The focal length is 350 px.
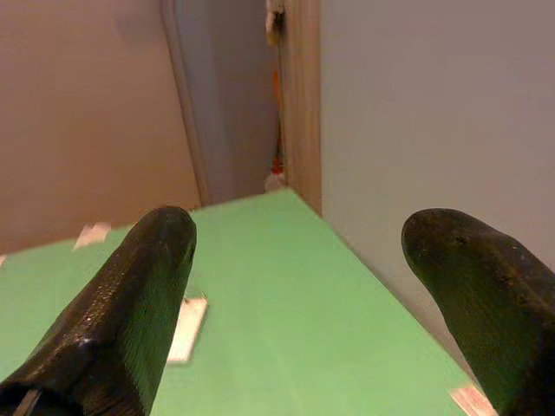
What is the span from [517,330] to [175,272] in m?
0.07

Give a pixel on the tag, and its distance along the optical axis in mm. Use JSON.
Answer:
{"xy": [187, 328], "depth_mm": 363}

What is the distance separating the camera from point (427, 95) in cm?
30.0

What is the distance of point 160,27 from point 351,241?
2.723 ft

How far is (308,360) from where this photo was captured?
1.075ft

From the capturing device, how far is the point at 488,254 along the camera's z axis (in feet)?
0.23

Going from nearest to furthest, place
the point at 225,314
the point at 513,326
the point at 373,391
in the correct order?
the point at 513,326 → the point at 373,391 → the point at 225,314

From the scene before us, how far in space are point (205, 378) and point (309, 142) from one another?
64.2 centimetres

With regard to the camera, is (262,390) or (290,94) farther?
(290,94)

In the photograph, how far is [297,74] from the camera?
824 mm

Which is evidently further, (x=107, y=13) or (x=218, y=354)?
(x=107, y=13)

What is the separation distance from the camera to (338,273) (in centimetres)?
43.6

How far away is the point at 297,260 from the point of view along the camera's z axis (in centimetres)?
46.4

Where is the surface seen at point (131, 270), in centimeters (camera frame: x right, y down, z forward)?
(-2.9, 1.2, 6.8)

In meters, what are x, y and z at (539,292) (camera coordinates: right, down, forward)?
(0.047, 0.015, 0.062)

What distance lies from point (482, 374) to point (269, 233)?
0.46 m

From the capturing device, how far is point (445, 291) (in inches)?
3.37

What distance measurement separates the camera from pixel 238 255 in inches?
19.06
